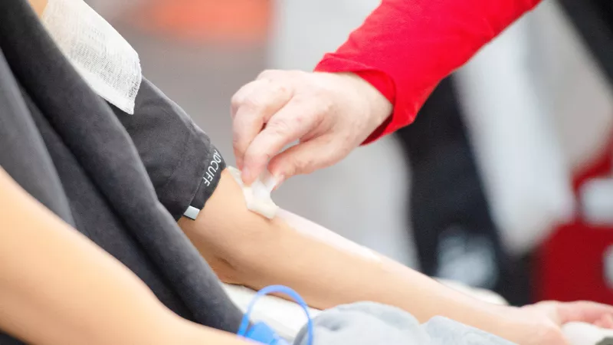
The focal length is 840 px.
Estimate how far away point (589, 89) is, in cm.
114.7
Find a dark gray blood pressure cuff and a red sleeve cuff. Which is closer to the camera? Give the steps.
Dark gray blood pressure cuff: pixel (172, 152), depth: about 66.0 cm
Red sleeve cuff: pixel (378, 84), depth: about 81.7 cm
Compare the depths: 66.0 < 81.7
Answer: dark gray blood pressure cuff
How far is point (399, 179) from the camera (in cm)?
116.8
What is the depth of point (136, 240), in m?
0.568
